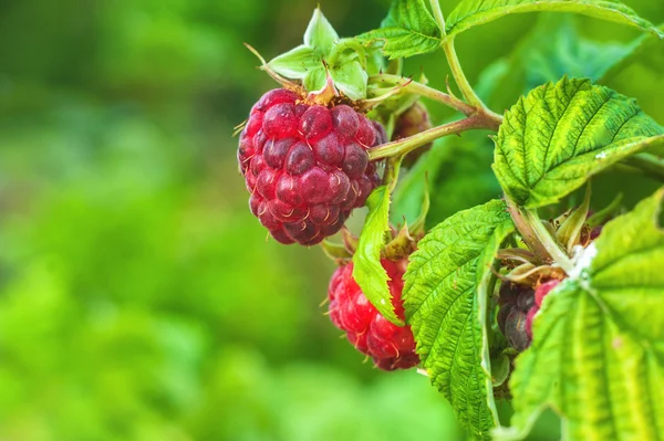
Compute the norm of the vector from the small green leaflet at column 372, row 255 to the ripe red raspberry at column 305, row 165. Measure in centimeters.
approx. 1.6 centimeters

depth from camera for the ripe red raspberry at column 305, row 165
Measure in centimeters.
approx. 16.7 centimeters

Straight-line distance, the spot at column 436, row 331 to the raspberry stem at column 432, row 136 (centimeters)?
approx. 2.6 centimeters

